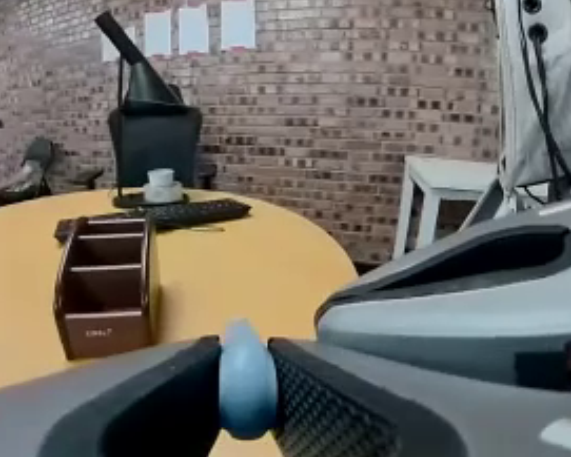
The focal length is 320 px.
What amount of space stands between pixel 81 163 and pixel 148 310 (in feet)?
8.224

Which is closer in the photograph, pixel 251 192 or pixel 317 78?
pixel 317 78

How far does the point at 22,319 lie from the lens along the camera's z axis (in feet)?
1.138

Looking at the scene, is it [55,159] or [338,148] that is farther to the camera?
[55,159]

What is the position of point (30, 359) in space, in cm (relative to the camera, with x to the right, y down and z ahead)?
(-28.7, 16.3, 29.0)

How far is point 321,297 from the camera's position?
18.44 inches

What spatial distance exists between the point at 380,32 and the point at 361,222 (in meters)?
1.101

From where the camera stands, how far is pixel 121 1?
5.509 feet

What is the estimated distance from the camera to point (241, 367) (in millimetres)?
103

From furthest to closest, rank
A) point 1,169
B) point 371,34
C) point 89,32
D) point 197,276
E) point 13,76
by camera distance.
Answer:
point 1,169, point 13,76, point 89,32, point 371,34, point 197,276

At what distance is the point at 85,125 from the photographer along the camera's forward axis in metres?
2.093

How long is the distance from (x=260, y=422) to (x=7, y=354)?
380mm

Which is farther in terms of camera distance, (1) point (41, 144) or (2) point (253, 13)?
(1) point (41, 144)

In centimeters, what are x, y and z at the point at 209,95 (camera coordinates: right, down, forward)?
(-46.4, -82.9, 182.5)

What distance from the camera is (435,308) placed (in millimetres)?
83

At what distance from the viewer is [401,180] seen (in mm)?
1804

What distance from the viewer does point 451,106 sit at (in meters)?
1.601

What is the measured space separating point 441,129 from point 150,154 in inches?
63.88

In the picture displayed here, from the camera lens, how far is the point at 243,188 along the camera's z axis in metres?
2.006

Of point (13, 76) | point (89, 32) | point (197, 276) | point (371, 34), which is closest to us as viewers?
point (197, 276)

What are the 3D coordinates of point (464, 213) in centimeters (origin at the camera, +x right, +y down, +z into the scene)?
(106.2, -6.8, 179.5)

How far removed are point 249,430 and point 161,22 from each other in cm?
226.0

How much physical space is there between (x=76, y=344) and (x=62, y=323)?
32 millimetres
